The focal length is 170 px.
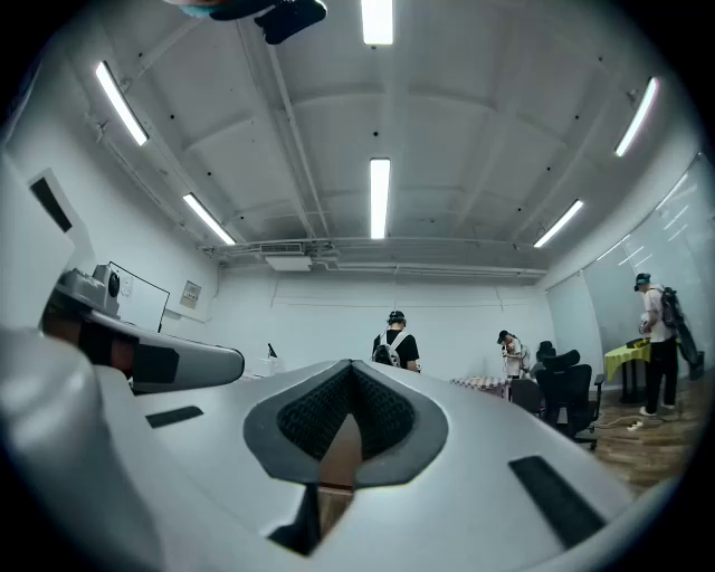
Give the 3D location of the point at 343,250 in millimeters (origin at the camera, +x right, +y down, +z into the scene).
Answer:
(-208, -629, 3486)

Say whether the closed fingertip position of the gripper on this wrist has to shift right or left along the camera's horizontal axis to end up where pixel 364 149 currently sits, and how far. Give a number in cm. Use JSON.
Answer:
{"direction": "right", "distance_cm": 16.2}

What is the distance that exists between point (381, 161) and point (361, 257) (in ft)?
6.737

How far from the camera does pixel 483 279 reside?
3280mm

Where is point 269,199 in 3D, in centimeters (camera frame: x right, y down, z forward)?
(-144.5, -140.9, 258.4)

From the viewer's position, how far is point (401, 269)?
3084 mm

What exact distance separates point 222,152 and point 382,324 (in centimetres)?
389.6

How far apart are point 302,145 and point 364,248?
86.59 inches

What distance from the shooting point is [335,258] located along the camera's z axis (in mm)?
3116

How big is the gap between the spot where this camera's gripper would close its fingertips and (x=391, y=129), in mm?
2602

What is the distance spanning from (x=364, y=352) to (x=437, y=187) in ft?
10.389

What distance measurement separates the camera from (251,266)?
3950 mm

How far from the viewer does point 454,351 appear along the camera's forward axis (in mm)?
2725

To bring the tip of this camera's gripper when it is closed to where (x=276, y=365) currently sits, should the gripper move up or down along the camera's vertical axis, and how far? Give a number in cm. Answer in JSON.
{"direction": "down", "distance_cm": 121.5}

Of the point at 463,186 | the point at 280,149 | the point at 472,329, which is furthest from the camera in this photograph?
the point at 472,329

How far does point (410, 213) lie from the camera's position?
3.069m

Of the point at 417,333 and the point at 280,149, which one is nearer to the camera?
the point at 280,149

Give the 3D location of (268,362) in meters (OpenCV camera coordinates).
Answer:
(-1.201, 1.160, 2.113)

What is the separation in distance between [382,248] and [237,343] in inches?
147.74

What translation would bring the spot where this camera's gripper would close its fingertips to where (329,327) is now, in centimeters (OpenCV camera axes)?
(-46.3, 85.1, 304.7)

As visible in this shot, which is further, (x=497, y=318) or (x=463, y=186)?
(x=497, y=318)

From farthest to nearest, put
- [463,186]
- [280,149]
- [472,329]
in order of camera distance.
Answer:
[472,329]
[463,186]
[280,149]

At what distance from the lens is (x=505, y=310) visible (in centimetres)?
291.2

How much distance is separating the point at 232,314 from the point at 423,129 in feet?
16.329

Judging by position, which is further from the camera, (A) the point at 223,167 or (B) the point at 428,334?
(B) the point at 428,334

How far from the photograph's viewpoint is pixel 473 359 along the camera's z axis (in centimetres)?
260.4

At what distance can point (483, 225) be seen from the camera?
3078mm
